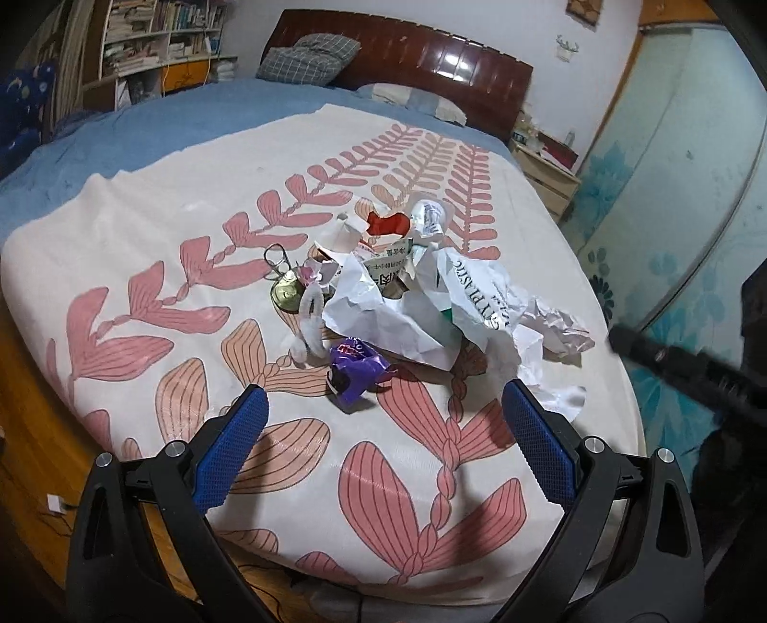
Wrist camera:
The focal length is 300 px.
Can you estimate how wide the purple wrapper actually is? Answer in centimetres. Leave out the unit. 3.2
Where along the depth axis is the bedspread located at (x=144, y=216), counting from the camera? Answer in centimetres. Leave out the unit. 25.2
